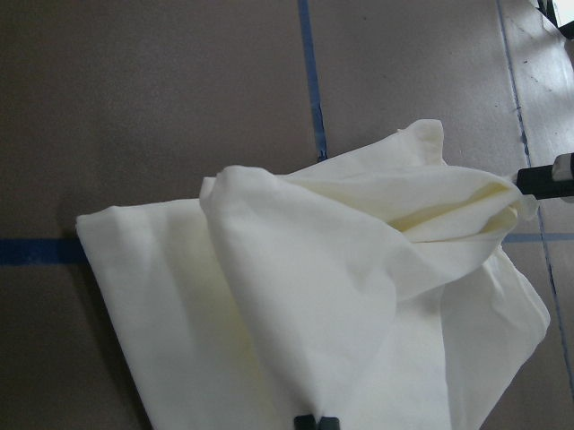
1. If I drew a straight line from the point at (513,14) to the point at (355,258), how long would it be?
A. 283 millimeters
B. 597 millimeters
B
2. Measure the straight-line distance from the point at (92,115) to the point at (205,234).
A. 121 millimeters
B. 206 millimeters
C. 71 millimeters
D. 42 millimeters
C
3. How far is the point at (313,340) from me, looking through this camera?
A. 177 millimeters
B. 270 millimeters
A
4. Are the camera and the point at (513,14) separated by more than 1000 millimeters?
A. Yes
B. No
B
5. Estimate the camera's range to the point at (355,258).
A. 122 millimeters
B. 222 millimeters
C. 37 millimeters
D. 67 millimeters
B
